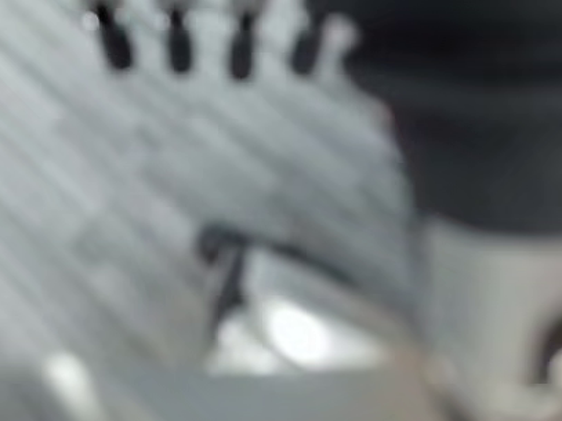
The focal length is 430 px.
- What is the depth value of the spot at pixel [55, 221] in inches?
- 22.1 in.
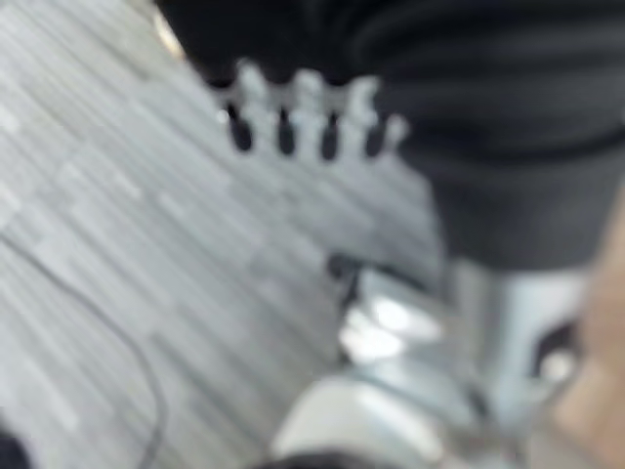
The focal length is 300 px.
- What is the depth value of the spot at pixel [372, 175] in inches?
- 27.3 in.
